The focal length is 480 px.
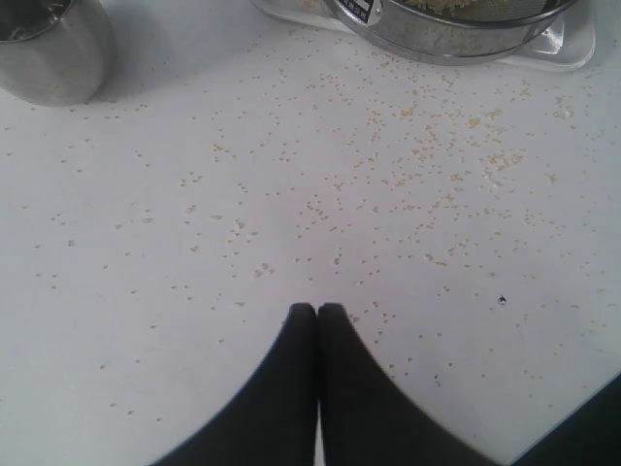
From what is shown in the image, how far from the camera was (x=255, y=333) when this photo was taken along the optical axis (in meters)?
0.278

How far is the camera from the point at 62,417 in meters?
0.255

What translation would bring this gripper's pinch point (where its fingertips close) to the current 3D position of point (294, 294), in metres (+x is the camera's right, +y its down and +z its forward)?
(-0.011, 0.018, 0.167)

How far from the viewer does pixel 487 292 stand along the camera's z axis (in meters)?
0.299

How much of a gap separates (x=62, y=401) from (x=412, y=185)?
0.784ft

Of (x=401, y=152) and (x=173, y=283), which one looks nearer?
(x=173, y=283)

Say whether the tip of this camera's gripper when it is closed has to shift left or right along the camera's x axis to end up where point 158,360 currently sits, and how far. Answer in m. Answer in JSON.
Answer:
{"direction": "left", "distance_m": 0.086}

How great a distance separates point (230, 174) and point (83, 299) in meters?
0.111

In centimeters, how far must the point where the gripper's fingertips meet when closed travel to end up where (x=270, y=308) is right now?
16.7

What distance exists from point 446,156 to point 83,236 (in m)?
0.235

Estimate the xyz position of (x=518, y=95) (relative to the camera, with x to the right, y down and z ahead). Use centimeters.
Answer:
(14.9, -8.3, 34.4)

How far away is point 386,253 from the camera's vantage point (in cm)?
30.0

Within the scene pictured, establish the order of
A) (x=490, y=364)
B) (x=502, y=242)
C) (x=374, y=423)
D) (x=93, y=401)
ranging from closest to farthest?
(x=374, y=423) < (x=93, y=401) < (x=490, y=364) < (x=502, y=242)

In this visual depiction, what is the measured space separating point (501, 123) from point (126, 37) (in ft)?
0.860

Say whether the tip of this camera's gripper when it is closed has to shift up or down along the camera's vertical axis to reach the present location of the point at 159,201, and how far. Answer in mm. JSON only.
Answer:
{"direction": "up", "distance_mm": 38}

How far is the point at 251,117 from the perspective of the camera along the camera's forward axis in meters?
0.317

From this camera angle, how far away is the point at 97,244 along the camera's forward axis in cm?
28.2

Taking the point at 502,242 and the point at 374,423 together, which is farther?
the point at 502,242

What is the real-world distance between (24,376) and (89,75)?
17.0 centimetres

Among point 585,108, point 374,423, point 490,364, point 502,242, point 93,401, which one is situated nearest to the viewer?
point 374,423

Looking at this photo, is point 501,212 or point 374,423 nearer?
point 374,423

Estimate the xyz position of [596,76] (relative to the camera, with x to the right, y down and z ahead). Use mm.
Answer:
(211, -100, 355)

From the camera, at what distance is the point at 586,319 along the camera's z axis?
300mm

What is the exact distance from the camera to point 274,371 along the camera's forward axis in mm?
84

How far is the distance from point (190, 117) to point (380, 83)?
132mm

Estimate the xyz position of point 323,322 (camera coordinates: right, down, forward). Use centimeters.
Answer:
(0.3, 2.4, 10.4)

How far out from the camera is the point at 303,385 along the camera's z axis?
0.080 m
